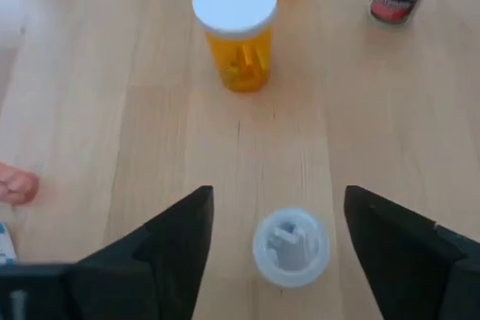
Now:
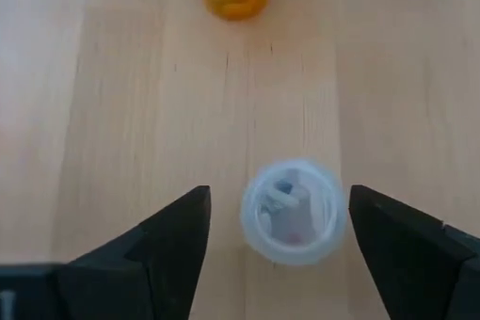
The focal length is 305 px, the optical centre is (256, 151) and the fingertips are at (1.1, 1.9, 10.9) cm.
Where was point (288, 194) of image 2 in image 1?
[290, 232]
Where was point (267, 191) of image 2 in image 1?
[273, 231]
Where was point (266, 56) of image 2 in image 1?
[270, 121]
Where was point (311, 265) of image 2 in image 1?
[308, 286]
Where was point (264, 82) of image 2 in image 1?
[268, 143]
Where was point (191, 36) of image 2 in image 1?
[210, 106]
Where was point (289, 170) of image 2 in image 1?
[289, 216]
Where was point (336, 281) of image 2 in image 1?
[331, 303]
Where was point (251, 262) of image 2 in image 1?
[262, 290]
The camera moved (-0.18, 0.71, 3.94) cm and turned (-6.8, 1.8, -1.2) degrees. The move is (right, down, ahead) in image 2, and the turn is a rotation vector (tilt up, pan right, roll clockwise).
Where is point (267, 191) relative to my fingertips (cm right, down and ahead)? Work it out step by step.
Match in image 1: (273, 231)
Lens distortion: small
With the camera's turn undone = (273, 231) rotated by (6.8, -1.8, 1.2) degrees = (262, 193)
Disparity in x = 262 − 267 = -5 px, too small to triangulate
Estimated depth ≈ 9.4 cm
Right of the camera = (x − centre x) × depth ÷ focal length = (267 − 256) × 9.4 ÷ 305 = 0.3 cm
Down from the camera = (y − centre y) × depth ÷ focal length = (191 − 151) × 9.4 ÷ 305 = 1.2 cm
Offset = (right, down, depth) − fingertips = (0.3, 1.2, 9.4) − (1.1, 1.9, 10.9) = (-0.8, -0.7, -1.5) cm
Between the fingers? maybe
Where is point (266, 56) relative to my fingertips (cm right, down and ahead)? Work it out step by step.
Match in image 1: (270, 121)
Lens distortion: small
With the camera's turn undone = (270, 121) rotated by (6.8, -1.8, 1.2) degrees = (262, 84)
Disparity in y = 84 − 56 = 28 px
Pixels from centre = 84 − 151 = -67 px
Depth = (focal length × move down − pixels from centre × move ahead) ÷ disparity = (305 × 0.71 − (-67) × 3.94) ÷ 28 = (216.55 − (-263.98)) ÷ 28 = 480.53 ÷ 28 = 17.2 cm
Right of the camera = (x − centre x) × depth ÷ focal length = (266 − 256) × 17.2 ÷ 305 = 0.6 cm
Down from the camera = (y − centre y) × depth ÷ focal length = (56 − 151) × 17.2 ÷ 305 = -5.4 cm
Offset = (right, down, depth) − fingertips = (0.6, -5.4, 17.2) − (1.1, 1.9, 10.9) = (-0.5, -7.3, 6.3) cm
Between the fingers? no
